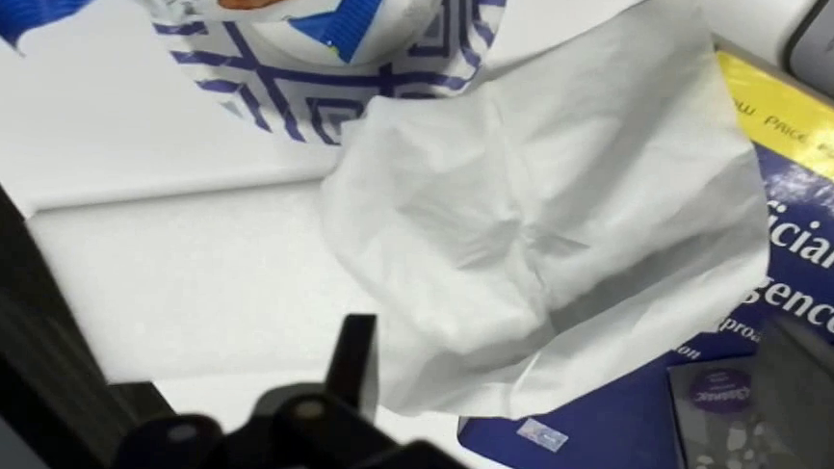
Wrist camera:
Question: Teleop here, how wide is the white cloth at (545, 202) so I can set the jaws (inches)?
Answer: Around 7.2 inches.

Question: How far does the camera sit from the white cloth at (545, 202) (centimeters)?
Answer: Around 34.3 centimeters.

